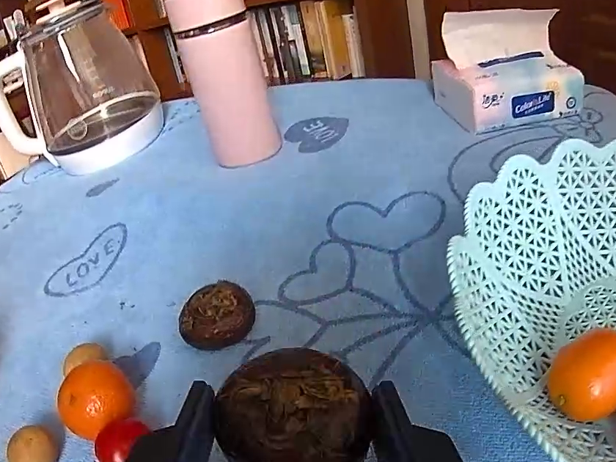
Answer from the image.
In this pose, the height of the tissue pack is 3.5 in.
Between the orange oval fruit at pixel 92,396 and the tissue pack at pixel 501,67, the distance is 15.6 in.
